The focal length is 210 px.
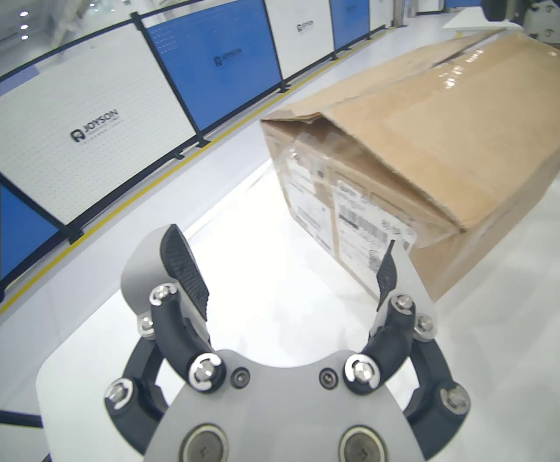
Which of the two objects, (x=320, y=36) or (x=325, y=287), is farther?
(x=320, y=36)

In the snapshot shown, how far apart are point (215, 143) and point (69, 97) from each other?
1224 mm

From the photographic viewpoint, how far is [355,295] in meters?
0.253

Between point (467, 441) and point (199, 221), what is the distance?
0.460 meters

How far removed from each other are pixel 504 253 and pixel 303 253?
0.250 metres

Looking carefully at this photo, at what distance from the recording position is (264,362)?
23.2 centimetres

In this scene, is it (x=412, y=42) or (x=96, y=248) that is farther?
(x=412, y=42)

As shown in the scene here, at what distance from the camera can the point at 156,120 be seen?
1934 mm

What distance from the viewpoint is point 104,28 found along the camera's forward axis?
1425mm

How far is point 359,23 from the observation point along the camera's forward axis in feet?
11.423

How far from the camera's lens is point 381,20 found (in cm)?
389.2

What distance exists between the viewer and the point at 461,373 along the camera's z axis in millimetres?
181

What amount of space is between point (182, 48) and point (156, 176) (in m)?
1.231

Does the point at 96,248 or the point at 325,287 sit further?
the point at 96,248

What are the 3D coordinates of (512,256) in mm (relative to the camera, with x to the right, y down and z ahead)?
(274, 31, 232)

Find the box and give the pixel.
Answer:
[437,131]

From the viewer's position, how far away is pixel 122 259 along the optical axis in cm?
140.9

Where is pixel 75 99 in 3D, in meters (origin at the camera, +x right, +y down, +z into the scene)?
(-1.604, -1.001, 1.455)
